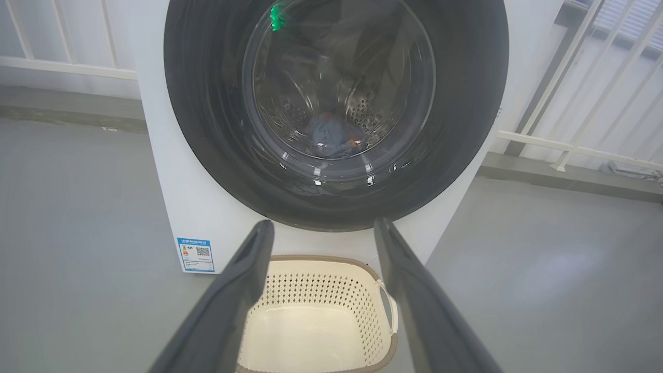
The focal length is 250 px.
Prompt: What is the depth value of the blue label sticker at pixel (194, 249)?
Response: 52.2 cm.

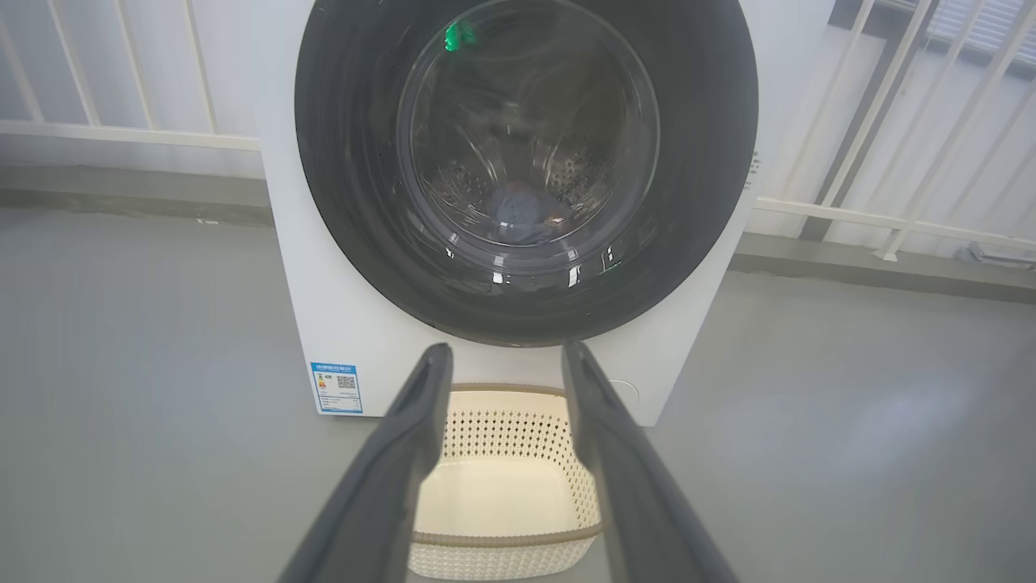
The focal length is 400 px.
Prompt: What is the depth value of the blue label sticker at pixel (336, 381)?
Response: 58.2 cm.

